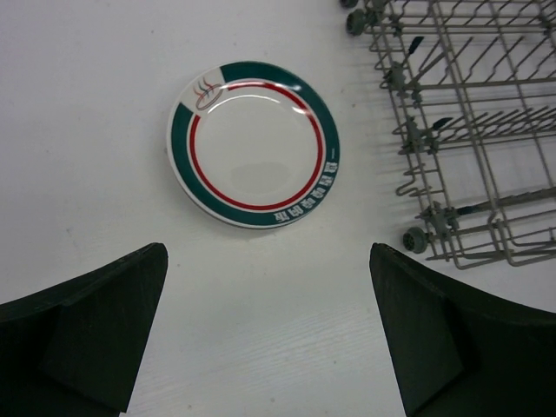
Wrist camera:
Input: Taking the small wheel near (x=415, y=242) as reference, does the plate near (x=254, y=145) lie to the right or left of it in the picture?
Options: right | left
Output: left
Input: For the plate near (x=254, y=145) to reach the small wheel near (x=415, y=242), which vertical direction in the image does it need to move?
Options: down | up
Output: down
